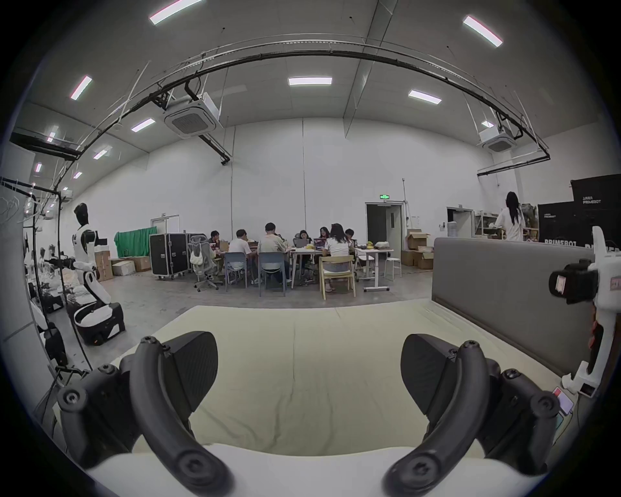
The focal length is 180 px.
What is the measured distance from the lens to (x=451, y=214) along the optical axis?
21.582ft

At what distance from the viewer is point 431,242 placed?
6133 mm

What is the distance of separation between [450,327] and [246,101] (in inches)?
269.25

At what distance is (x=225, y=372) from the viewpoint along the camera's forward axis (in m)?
0.60

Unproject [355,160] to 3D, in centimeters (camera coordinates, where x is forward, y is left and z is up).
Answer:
(585.7, -159.2, 313.0)

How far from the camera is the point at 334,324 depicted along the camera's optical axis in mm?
1063

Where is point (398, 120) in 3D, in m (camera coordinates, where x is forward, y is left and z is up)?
(5.504, -3.423, 5.021)

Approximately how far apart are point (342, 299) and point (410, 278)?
2.16 m

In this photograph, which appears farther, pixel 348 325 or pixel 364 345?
pixel 348 325

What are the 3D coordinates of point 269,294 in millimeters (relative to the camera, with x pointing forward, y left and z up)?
(3288, 765, -831)

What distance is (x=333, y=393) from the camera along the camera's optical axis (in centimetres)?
51.0

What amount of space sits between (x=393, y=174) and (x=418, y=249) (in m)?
2.89

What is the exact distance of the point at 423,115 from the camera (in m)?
4.85

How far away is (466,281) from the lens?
87.9 cm

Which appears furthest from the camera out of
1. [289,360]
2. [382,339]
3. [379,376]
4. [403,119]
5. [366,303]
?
[403,119]

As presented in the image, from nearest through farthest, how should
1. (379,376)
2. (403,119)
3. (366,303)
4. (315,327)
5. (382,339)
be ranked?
(379,376), (382,339), (315,327), (366,303), (403,119)

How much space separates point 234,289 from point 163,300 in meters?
1.48

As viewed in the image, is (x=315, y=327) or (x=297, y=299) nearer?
(x=315, y=327)

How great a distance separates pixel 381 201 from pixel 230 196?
17.228 ft

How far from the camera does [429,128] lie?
5.65 m

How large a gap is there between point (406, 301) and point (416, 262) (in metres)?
4.66

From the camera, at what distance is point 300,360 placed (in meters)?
0.72

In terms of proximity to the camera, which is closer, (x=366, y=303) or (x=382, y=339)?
(x=382, y=339)
